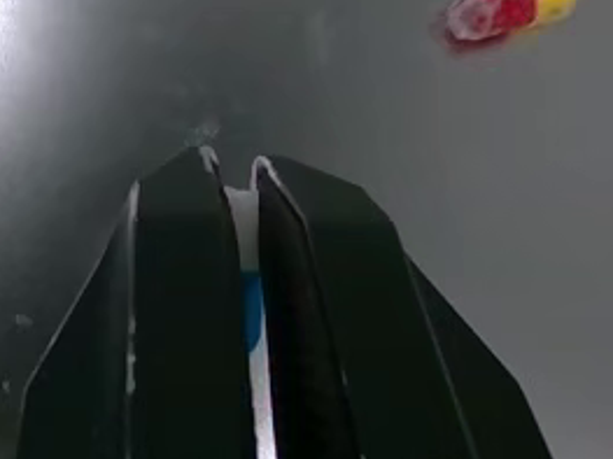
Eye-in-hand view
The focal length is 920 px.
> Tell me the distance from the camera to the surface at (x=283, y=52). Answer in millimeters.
132
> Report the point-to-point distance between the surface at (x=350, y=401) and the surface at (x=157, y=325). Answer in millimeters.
14
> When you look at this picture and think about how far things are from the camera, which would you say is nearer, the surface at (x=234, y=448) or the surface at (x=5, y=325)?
surface at (x=234, y=448)
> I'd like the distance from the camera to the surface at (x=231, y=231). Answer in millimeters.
76
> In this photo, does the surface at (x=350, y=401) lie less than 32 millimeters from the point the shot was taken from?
no
